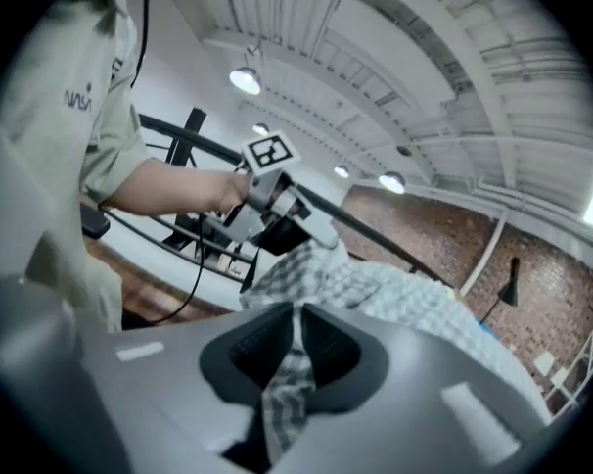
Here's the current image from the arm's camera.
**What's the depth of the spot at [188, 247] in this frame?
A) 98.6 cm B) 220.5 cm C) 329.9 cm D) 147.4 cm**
C

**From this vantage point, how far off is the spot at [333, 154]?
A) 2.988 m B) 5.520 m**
B

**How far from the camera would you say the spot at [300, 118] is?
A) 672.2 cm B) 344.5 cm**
B

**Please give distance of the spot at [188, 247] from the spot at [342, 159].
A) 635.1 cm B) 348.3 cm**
A

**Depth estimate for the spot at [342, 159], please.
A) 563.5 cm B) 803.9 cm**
A

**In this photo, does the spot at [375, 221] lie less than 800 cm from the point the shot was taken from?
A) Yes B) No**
A

